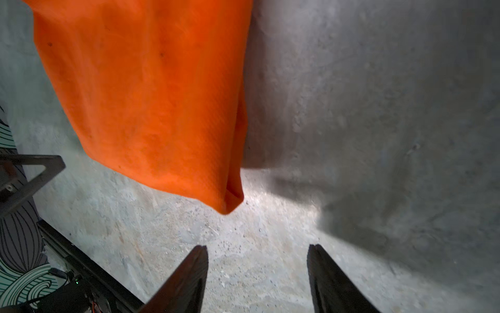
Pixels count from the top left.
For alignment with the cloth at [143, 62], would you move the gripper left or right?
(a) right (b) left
b
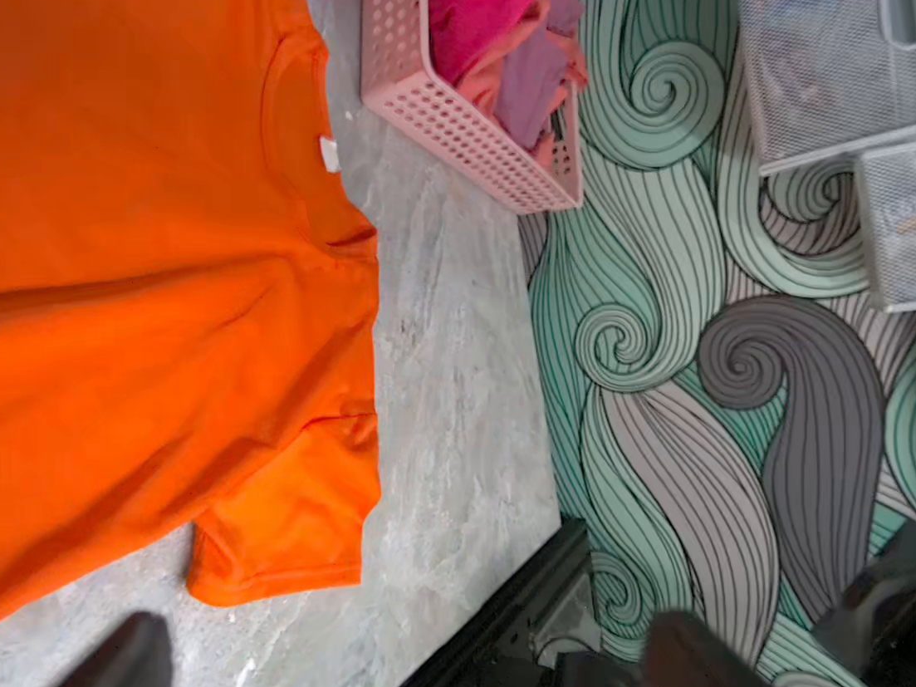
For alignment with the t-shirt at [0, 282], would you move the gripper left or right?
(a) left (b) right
a
